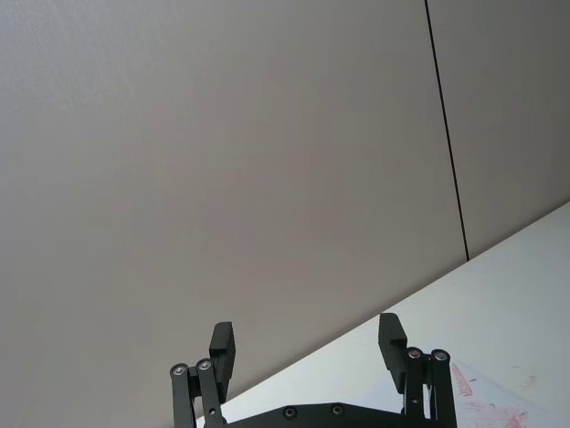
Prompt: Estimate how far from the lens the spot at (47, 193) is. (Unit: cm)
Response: Approximately 31.6 centimetres.

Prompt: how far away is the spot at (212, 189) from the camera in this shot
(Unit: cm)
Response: Close to 38.0 centimetres.

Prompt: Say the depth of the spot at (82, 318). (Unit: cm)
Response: Depth: 34.0 centimetres.

